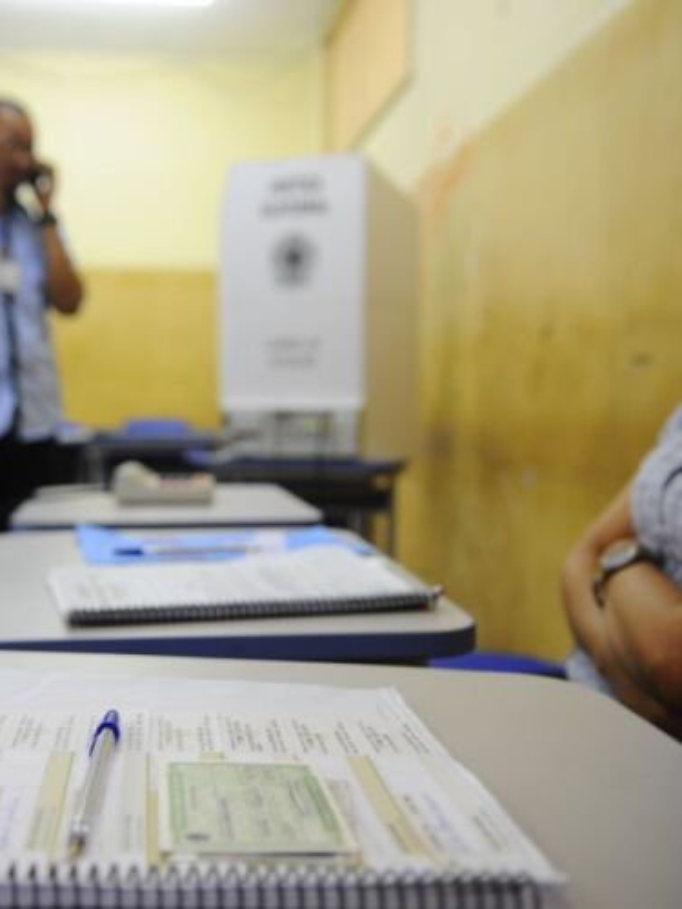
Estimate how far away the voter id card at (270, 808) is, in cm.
41.3
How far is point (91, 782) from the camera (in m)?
0.44
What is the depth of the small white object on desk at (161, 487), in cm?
177.0
